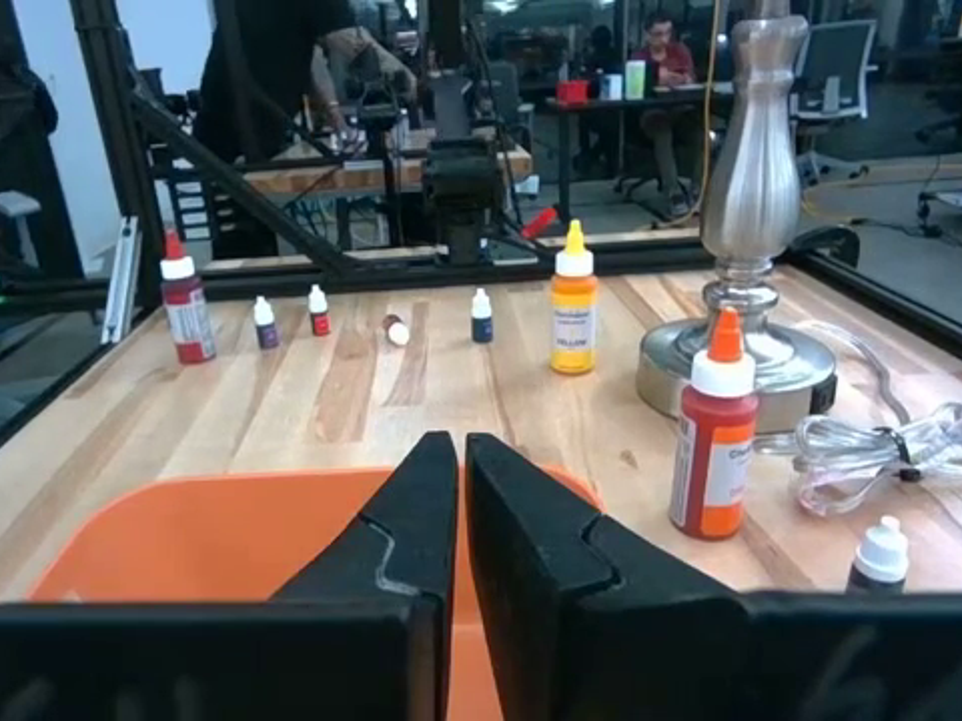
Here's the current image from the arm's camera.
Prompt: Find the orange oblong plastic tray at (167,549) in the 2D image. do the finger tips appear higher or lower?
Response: The finger tips are higher in the 2D image.

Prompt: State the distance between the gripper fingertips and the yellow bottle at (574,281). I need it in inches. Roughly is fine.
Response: Distance from the fingertips to the yellow bottle at (574,281): 16 inches.

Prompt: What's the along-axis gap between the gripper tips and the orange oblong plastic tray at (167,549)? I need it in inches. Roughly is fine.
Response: Counting only the direction the gripper points, the orange oblong plastic tray at (167,549) is ahead of the jaw tips by 5 inches.

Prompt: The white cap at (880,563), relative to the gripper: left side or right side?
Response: The lateral correction needed for the white cap at (880,563) is to the right.

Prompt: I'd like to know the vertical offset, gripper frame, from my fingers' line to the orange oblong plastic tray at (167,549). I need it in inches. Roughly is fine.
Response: In the tool frame, the up-or-down offset from the tool line to the orange oblong plastic tray at (167,549) is 5 inches down.

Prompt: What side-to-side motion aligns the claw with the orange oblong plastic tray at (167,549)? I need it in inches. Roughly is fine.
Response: Taken left-right from the claw, the orange oblong plastic tray at (167,549) is located 4 inches left.

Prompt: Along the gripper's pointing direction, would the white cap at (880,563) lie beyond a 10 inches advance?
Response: no

